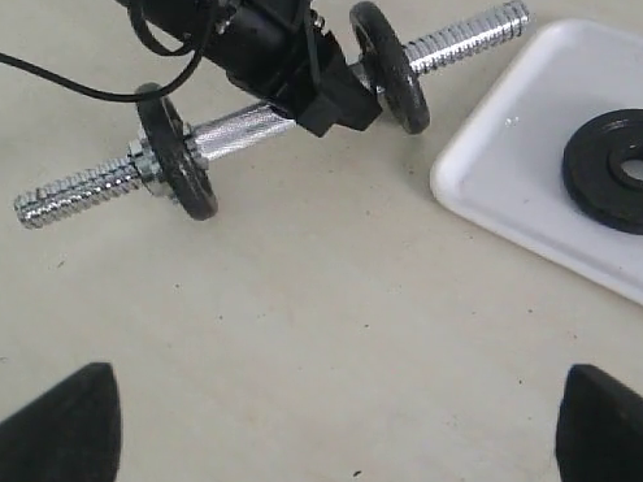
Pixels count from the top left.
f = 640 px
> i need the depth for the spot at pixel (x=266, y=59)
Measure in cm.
The camera is 33.2 centimeters from the spot at pixel (x=266, y=59).
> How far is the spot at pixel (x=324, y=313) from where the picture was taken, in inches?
I'd estimate 15.5 inches.
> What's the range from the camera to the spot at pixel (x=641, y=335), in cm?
That's 35.6 centimeters.
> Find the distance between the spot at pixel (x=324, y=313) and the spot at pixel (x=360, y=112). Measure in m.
Best guess: 0.124 meters.
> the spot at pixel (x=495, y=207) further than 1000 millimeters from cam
No.
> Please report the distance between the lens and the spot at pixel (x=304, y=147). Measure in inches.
About 18.5 inches from the camera.
